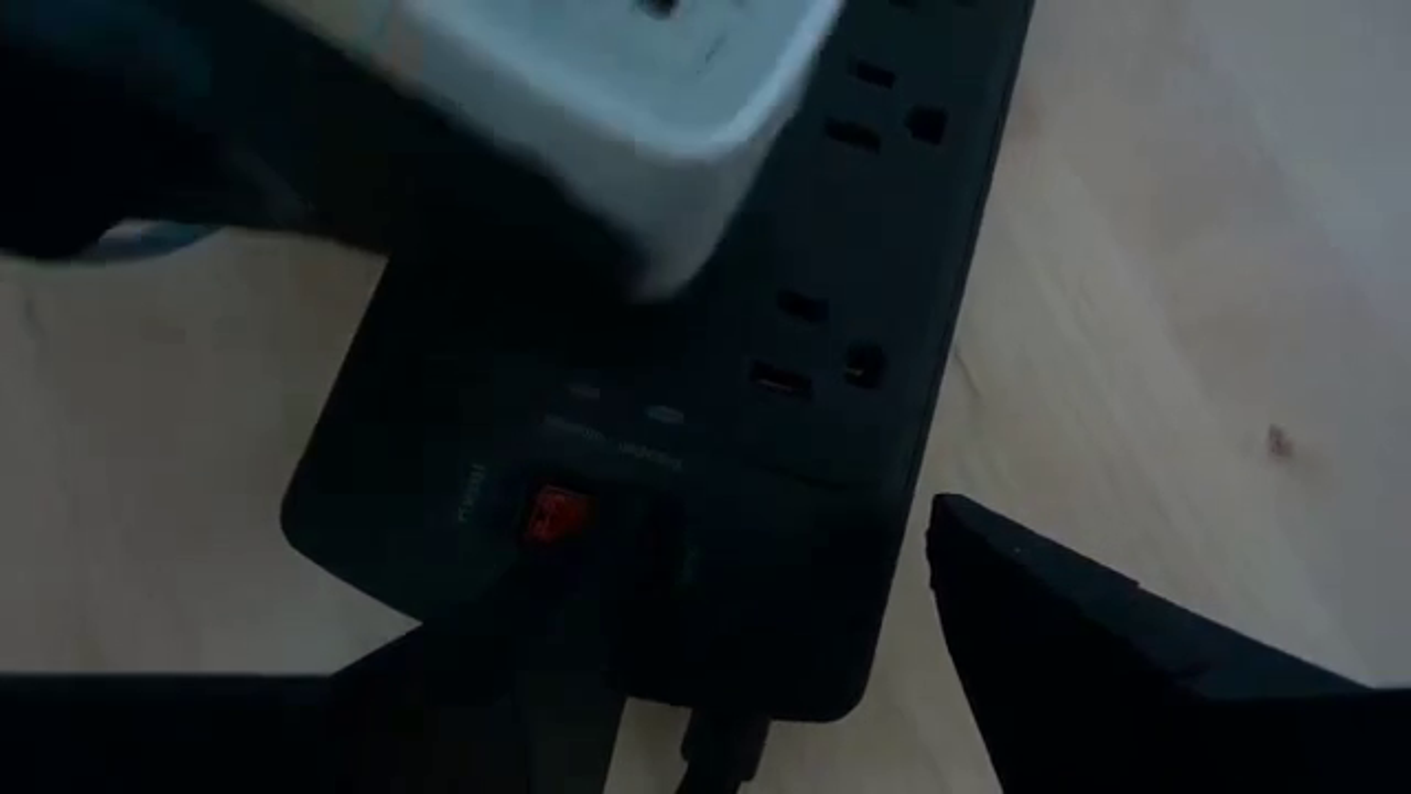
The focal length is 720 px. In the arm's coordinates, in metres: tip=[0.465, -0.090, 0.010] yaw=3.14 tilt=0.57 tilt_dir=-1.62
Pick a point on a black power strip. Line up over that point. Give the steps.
Black power strip: at (728, 442)
Where the gripper would land: (782, 521)
Offset right in the image ≈ -0.009 m
Offset up in the image ≈ 0.010 m
Image right, in the arm's axes = (cos(yaw), sin(yaw)) = (cos(3.14), sin(3.14)) = (-1.000, 0.002)
Image up, in the arm's axes = (-sin(yaw), cos(yaw)) = (-0.002, -1.000)
Move = offset right · image right + offset up · image up = -0.009 · (-1.000, 0.002) + 0.010 · (-0.002, -1.000) = (0.009, -0.010) m
Target = tip + move = (0.465, -0.090) + (0.009, -0.010) = (0.474, -0.100) m
Distance to move = √(0.009² + (-0.010)²) = 0.013 m
Already lined up (within 0.02 m)? 0.013 < 0.02, so yes
